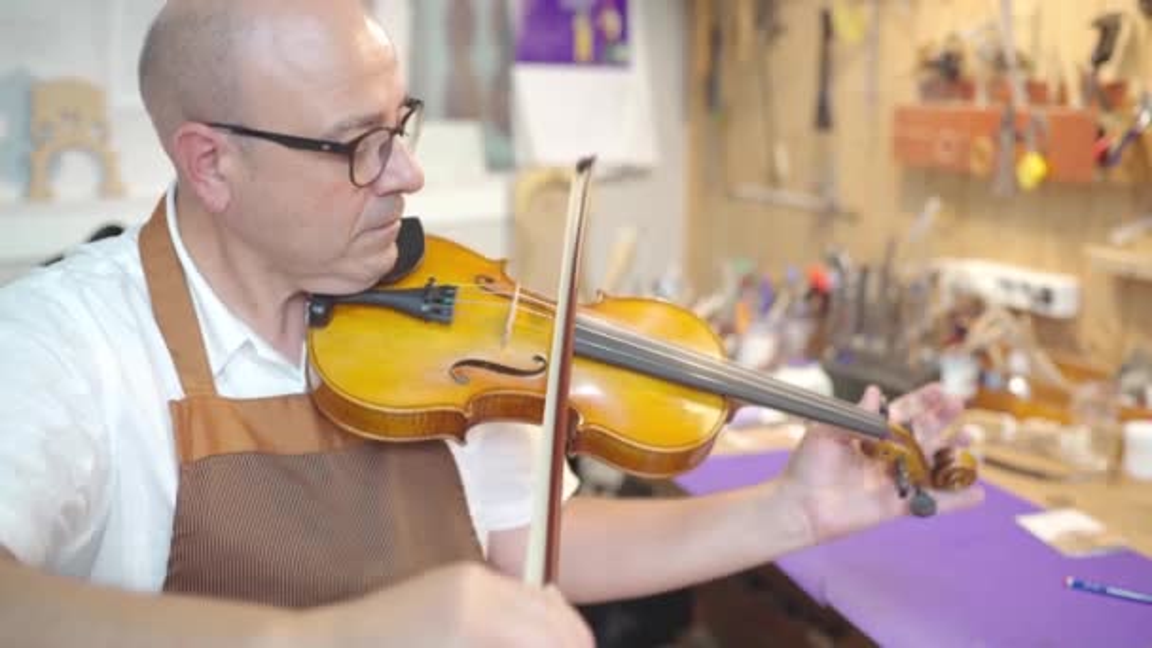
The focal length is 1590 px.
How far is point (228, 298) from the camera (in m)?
1.279
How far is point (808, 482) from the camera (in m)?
1.377
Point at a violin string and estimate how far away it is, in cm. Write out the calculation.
Position in the image: (684, 357)
Opposite edges: (457, 300), (882, 421)
Apparent size = √((882 - 457)² + (421 - 300)²) = 442 px
True size ≈ 37.8 cm
Depth = focal length · true size / apparent size = 1590 · 37.8 / 442 = 136.0 cm
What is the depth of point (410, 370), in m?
1.298
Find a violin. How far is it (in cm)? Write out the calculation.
Position in the image: (614, 383)
Opposite edges: (313, 321), (972, 463)
Apparent size = √((972 - 313)² + (463 - 321)²) = 674 px
True size ≈ 57.1 cm
Depth = focal length · true size / apparent size = 1590 · 57.1 / 674 = 134.7 cm
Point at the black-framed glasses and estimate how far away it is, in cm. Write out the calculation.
Position in the image: (355, 148)
Opposite edges: (213, 127), (417, 141)
Apparent size = √((417 - 213)² + (141 - 127)²) = 204 px
True size ≈ 16.2 cm
Depth = focal length · true size / apparent size = 1590 · 16.2 / 204 = 126.3 cm
